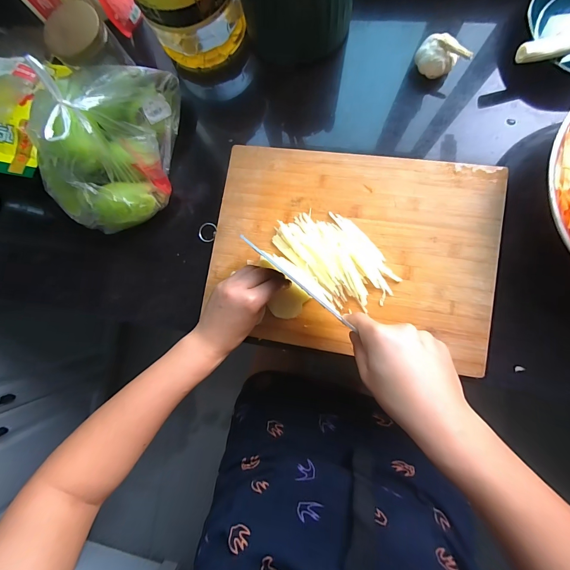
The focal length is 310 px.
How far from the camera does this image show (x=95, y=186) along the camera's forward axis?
0.395 meters

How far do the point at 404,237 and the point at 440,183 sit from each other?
3.36 inches

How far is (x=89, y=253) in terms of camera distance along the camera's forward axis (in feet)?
2.971

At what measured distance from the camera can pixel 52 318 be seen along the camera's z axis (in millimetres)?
811

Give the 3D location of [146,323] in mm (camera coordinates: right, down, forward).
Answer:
(-508, 138, 1122)

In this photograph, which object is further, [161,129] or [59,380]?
[59,380]

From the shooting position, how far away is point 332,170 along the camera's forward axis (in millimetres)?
430

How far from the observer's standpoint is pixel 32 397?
76.6cm

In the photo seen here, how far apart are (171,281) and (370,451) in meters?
0.924

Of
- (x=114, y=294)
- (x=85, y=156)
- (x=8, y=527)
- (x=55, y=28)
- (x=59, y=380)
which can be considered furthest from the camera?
(x=114, y=294)

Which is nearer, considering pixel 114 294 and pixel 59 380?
pixel 59 380

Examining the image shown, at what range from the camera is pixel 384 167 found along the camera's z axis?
1.388 feet

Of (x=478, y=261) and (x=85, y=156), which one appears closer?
(x=85, y=156)

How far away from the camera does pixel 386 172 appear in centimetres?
42.2

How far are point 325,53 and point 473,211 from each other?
0.306m

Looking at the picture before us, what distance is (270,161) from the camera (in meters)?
0.436

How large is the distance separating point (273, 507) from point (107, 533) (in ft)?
3.742

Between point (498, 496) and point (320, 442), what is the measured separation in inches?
12.67

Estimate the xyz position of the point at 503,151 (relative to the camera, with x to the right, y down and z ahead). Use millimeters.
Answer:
(318, -197, 455)

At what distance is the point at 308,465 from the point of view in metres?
0.475

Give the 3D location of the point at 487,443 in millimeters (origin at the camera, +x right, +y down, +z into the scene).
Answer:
(153, 119, 251)

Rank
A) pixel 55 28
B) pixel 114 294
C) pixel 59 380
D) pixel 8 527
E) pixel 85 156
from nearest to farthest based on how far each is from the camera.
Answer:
pixel 8 527 < pixel 85 156 < pixel 55 28 < pixel 59 380 < pixel 114 294

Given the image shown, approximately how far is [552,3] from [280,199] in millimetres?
461
